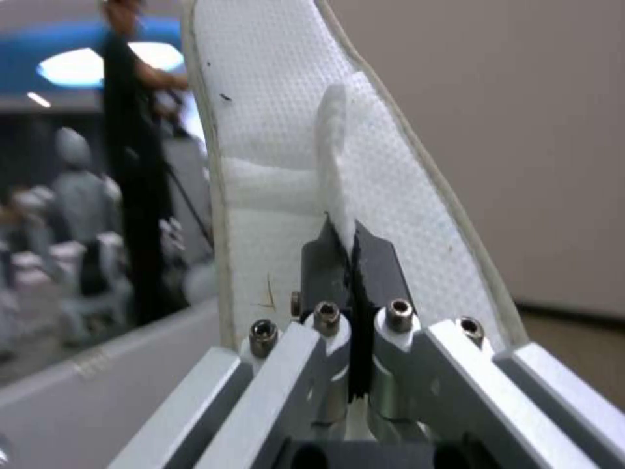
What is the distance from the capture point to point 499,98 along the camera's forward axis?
139.1cm

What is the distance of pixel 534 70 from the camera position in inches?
50.47

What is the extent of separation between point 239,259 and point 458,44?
5.426 feet

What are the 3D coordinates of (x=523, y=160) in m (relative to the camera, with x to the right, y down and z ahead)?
(0.908, -0.243, 1.362)

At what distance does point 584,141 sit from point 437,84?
64.0 centimetres

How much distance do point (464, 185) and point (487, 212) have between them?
14.6cm

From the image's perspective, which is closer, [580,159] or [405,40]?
[580,159]

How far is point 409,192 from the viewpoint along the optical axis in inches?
6.64

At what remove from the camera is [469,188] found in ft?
5.077

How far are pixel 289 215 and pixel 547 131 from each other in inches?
59.30

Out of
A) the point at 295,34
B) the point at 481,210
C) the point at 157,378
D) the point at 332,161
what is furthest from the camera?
the point at 481,210

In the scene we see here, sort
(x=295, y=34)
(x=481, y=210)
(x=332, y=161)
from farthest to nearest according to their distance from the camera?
(x=481, y=210) → (x=295, y=34) → (x=332, y=161)

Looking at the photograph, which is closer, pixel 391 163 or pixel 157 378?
pixel 391 163

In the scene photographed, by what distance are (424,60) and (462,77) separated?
8.37 inches

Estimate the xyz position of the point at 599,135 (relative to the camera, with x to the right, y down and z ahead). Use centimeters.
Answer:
(106.1, -27.7, 116.9)

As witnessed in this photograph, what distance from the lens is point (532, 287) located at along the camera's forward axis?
1.408 metres

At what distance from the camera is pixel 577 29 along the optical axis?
1.169m

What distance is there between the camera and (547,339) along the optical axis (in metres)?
1.293

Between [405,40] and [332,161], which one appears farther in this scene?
[405,40]

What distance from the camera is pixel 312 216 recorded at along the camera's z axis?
0.547 ft

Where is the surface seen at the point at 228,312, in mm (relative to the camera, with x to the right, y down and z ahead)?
(-40, 27, 150)

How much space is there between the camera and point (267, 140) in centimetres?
17.8

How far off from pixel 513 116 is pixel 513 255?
0.466 m
